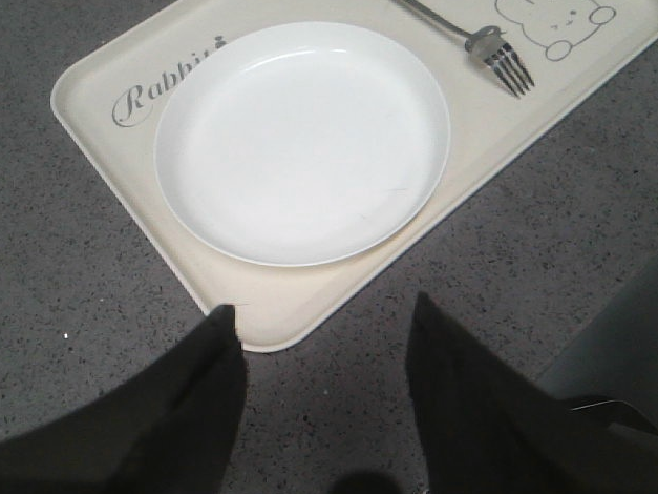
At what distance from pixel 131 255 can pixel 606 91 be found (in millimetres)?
319

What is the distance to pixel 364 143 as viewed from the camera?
33.2 centimetres

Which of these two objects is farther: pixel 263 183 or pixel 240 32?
pixel 240 32

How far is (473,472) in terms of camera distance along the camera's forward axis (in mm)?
88

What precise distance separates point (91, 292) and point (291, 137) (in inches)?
6.13

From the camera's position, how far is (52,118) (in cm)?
37.1

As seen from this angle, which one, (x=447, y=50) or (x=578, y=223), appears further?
(x=447, y=50)

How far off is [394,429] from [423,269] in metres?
0.087

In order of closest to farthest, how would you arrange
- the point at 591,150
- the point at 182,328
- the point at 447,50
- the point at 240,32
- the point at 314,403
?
the point at 314,403 → the point at 182,328 → the point at 591,150 → the point at 447,50 → the point at 240,32

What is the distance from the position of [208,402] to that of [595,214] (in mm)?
275

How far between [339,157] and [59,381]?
0.207m

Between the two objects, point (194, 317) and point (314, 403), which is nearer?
point (314, 403)

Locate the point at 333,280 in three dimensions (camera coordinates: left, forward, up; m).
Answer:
(-0.002, 0.296, -0.019)

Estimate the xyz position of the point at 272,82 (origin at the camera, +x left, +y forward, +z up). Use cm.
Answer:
(4.0, 36.2, 11.7)

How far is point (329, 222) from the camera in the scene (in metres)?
0.311

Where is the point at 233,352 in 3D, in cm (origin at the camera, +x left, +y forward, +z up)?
(2.0, 10.8, -2.2)

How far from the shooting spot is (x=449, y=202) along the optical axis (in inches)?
12.16

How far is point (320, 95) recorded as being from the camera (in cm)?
35.3

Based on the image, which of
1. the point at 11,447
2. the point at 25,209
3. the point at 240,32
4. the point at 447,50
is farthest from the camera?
the point at 240,32

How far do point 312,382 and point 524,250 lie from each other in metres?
0.139

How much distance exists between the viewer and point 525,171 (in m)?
0.315

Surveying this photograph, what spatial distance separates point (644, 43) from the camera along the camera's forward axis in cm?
34.5

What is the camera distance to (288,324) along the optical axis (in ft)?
0.944
